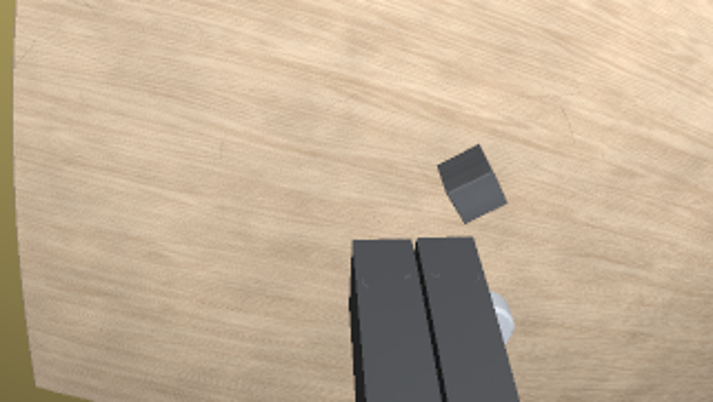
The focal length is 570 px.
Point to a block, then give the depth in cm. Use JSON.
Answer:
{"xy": [472, 185], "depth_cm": 35.1}

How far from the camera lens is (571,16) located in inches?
12.41

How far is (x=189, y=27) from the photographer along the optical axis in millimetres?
300

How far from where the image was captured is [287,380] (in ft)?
1.75

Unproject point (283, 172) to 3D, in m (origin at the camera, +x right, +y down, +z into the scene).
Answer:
(-0.048, -0.019, 0.371)

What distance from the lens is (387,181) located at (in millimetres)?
384

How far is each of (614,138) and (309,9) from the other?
23.4 cm

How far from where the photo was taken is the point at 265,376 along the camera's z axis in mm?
527

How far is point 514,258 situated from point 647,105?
0.16 m

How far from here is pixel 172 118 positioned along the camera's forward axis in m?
0.34

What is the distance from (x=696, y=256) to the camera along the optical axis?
0.48 m

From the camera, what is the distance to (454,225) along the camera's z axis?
41.7 cm

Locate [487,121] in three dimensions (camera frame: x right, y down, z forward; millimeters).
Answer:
(85, -51, 359)
